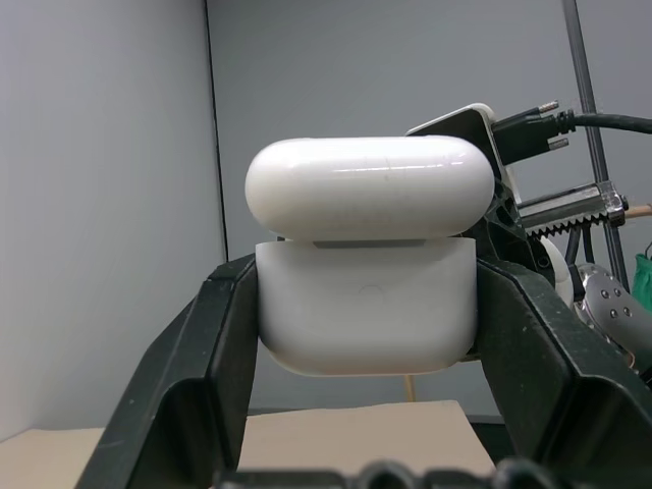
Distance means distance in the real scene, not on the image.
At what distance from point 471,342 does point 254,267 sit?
0.051 meters

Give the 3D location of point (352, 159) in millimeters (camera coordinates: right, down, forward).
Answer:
(5, -17, 77)

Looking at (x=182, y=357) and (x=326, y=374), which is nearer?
(x=182, y=357)

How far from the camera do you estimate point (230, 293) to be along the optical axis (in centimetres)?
7.8

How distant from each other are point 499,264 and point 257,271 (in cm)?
5.4

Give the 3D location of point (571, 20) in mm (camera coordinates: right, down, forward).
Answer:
(622, -572, 1004)

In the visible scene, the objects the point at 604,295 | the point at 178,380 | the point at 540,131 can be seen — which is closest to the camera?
the point at 178,380

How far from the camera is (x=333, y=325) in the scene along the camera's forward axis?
0.281 ft

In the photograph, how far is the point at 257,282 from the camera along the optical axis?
9.3 cm

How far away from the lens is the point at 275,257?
88 mm

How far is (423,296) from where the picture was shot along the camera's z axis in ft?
0.278

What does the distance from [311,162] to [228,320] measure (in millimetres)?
33

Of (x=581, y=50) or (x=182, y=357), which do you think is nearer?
(x=182, y=357)

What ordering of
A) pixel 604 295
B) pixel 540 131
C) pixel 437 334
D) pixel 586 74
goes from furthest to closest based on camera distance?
pixel 586 74
pixel 604 295
pixel 540 131
pixel 437 334

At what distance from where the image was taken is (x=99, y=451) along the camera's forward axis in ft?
0.183

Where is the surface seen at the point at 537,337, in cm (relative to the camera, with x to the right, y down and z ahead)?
(3.5, 1.5, 6.6)

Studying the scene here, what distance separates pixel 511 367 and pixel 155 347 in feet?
0.208

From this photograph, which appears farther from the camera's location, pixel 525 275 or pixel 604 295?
pixel 604 295

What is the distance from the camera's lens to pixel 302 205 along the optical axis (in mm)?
76

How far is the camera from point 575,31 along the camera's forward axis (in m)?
1.000

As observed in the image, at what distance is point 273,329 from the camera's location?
0.089 m

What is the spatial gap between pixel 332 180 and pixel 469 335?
45 millimetres

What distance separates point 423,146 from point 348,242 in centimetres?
2.5
